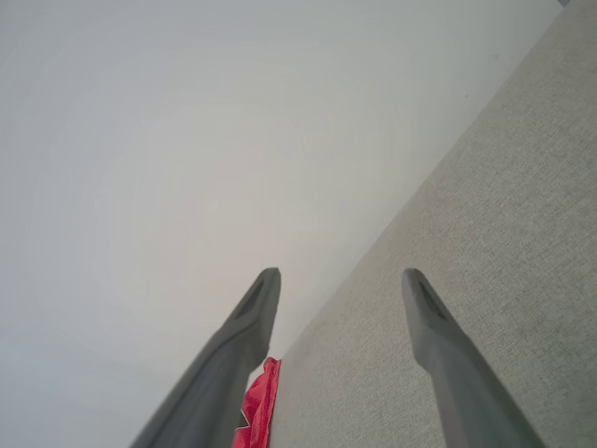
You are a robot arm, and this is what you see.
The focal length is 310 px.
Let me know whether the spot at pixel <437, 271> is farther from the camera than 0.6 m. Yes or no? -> No.
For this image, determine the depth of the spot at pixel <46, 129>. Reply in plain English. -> 0.627 m from the camera.
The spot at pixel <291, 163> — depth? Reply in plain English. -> Looks like 0.588 m.
